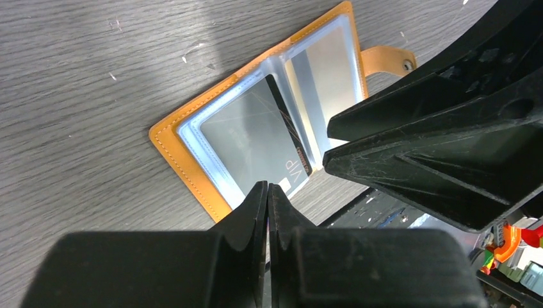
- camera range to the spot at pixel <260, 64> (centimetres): 16
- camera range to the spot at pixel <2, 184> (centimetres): 12
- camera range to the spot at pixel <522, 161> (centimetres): 11
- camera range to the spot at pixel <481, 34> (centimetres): 12
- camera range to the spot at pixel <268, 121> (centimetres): 17
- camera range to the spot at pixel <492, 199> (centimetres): 12
